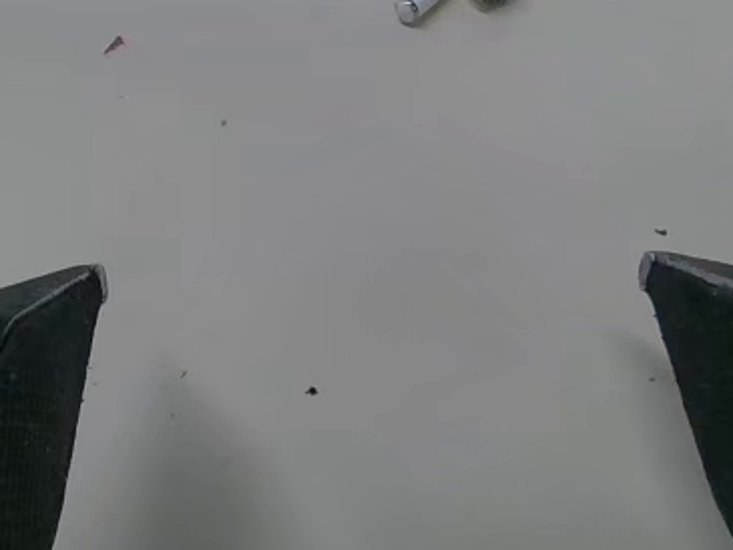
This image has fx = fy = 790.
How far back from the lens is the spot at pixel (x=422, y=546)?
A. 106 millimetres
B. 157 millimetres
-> A. 106 millimetres
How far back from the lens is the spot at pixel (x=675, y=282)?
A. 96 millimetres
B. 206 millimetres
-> A. 96 millimetres
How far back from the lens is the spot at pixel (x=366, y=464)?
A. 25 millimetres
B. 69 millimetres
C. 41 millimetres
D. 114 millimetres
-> D. 114 millimetres
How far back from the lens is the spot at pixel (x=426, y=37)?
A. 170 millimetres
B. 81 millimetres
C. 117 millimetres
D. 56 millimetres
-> A. 170 millimetres
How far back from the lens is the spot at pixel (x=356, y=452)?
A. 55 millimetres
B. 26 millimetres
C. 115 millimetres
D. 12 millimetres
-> C. 115 millimetres
